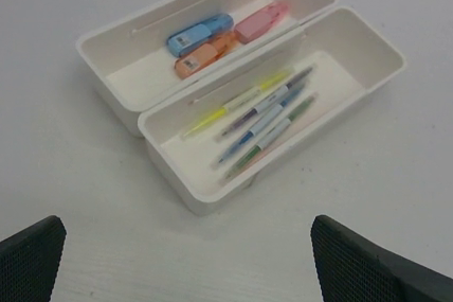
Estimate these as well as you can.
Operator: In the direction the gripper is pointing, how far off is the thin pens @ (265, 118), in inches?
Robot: I'd say 9.6in.
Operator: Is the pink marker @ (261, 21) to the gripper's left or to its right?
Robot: Looks like right.
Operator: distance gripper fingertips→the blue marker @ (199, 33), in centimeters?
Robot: roughly 34.9cm
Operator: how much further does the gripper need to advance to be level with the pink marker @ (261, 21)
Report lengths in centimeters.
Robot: Approximately 36.5cm.
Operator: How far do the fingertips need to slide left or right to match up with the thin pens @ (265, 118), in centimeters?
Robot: Close to 7.0cm to the right.
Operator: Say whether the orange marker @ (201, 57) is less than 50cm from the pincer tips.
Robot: yes
